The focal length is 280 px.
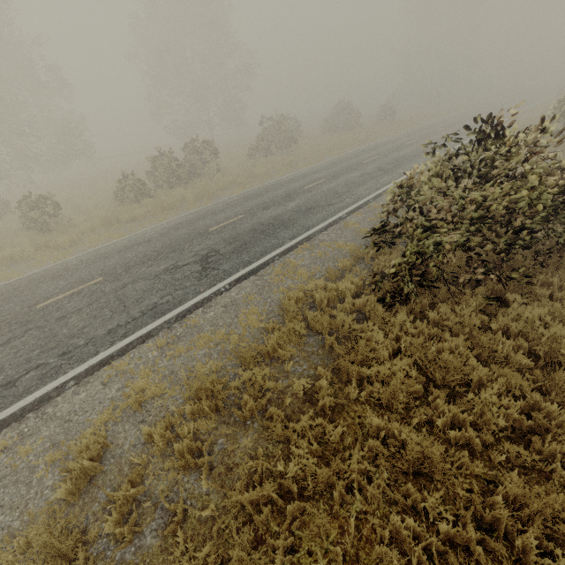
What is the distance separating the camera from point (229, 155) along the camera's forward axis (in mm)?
29750

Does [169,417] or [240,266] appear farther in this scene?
[240,266]

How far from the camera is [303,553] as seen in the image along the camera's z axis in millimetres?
3188

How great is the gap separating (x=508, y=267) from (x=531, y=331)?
199 centimetres

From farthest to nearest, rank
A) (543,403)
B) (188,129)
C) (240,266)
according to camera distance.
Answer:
(188,129)
(240,266)
(543,403)

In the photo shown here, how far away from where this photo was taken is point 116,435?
178 inches

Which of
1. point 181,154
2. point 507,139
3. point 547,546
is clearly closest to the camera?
point 547,546

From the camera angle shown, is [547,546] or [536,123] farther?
[536,123]

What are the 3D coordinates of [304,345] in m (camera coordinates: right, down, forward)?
(0.43, 1.26, 5.63)

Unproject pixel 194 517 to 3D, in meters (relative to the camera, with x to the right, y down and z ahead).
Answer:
(-1.10, 2.95, 3.54)

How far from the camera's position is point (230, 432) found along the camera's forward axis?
432cm

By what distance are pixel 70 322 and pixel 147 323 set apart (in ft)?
6.96

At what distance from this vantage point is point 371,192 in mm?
12789

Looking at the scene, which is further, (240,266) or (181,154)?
(181,154)

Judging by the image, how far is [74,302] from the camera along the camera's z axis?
25.6 feet

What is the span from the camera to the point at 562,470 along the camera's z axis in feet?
10.8

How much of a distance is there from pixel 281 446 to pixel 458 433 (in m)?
2.46

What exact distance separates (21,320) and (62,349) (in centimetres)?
234

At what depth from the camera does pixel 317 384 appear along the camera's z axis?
4766 mm

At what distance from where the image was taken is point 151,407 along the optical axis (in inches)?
192

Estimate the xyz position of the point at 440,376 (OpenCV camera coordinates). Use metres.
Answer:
(2.47, 1.47, 4.43)
